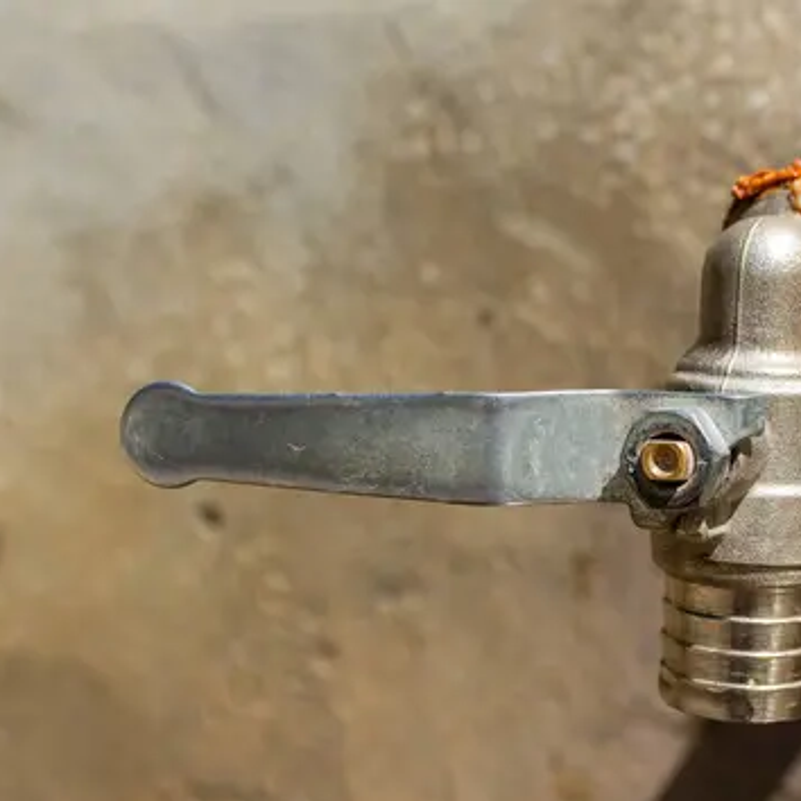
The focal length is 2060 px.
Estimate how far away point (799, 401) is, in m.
0.27
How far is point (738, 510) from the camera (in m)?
0.27
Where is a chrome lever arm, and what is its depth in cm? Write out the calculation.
Pixel: (446, 442)
Opposite edges: (125, 437), (750, 437)
Size in pixels = 750 - 125 = 625 px
Actual size ≈ 7.6 cm
Depth = focal length × actual size / size in pixels = 2060 × 7.6 / 625 = 25.0 cm
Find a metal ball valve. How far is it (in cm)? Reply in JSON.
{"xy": [686, 433], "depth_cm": 24.8}
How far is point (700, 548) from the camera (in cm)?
26.9
